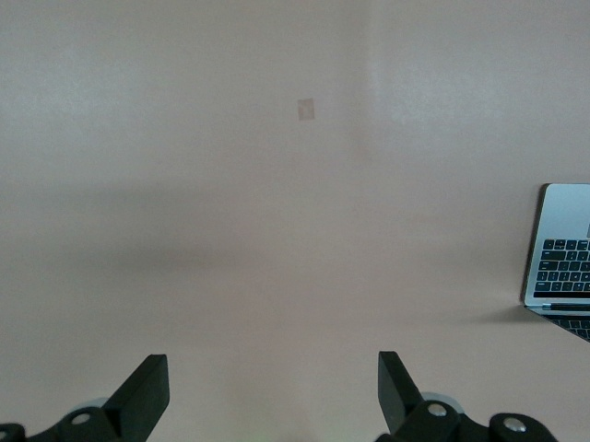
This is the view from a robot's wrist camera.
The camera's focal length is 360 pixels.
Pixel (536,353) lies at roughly 25 inches from the camera.
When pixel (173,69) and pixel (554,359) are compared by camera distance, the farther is pixel (554,359).
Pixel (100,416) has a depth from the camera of 4 inches.
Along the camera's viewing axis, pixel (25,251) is 22 inches out.
